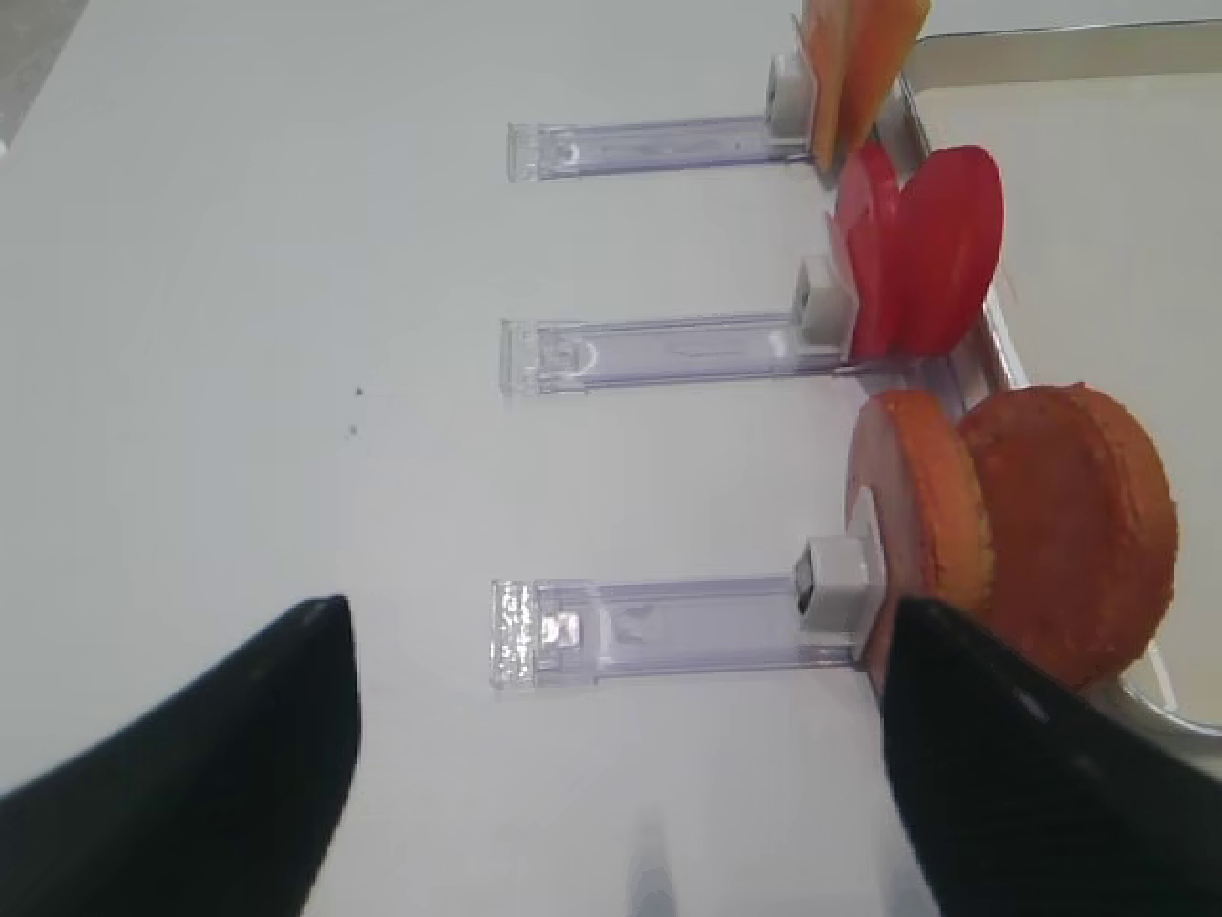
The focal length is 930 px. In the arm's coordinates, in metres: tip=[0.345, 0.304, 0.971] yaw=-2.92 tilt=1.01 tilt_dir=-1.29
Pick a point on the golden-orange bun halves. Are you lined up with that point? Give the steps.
Golden-orange bun halves: pixel (1022, 535)
Where the gripper would land if lowered straight down: (671, 903)
Gap right in the image ≈ 0.111 m
Gap up in the image ≈ 0.088 m
Image right, in the arm's axes = (cos(yaw), sin(yaw)) = (cos(-2.92), sin(-2.92)) = (-0.976, -0.220)
Image up, in the arm's axes = (-sin(yaw), cos(yaw)) = (0.220, -0.976)
Move = gap right * image right + gap up * image up = 0.111 * (-0.976, -0.220) + 0.088 * (0.220, -0.976) = (-0.089, -0.110) m
Target = tip + move = (0.345, 0.304) + (-0.089, -0.110) = (0.256, 0.194) m
Distance to move = sqrt((-0.089)^2 + (-0.110)^2) = 0.141 m
Lined up (within 0.02 m)? 0.141 >= 0.02, so no
